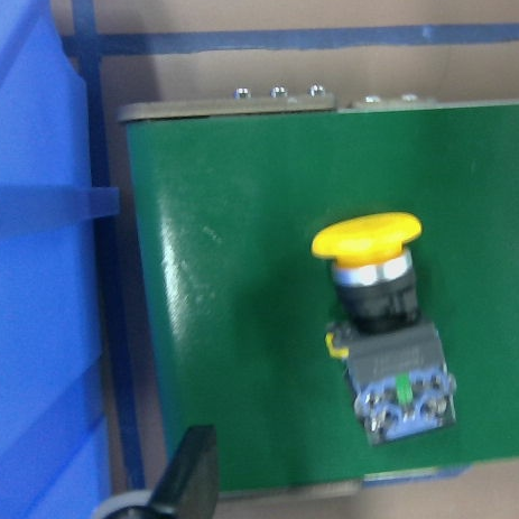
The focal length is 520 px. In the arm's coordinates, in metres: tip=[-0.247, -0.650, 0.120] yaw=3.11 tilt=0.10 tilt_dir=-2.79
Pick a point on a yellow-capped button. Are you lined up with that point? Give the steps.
Yellow-capped button: at (372, 239)
Going straight down, the gripper lands at: (352, 399)
Offset right in the image ≈ 0.009 m
Offset up in the image ≈ 0.059 m
Image right, in the arm's axes = (cos(yaw), sin(yaw)) = (cos(3.11), sin(3.11)) = (-1.000, 0.032)
Image up, in the arm's axes = (-sin(yaw), cos(yaw)) = (-0.032, -1.000)
Move = offset right × image right + offset up × image up = 0.009 × (-1.000, 0.032) + 0.059 × (-0.032, -1.000) = (-0.011, -0.059) m
Target = tip + move = (-0.247, -0.650) + (-0.011, -0.059) = (-0.258, -0.709) m
Distance to move = √((-0.011)² + (-0.059)²) = 0.060 m
Lined up (within 0.02 m)? 0.060 ≥ 0.02, so no
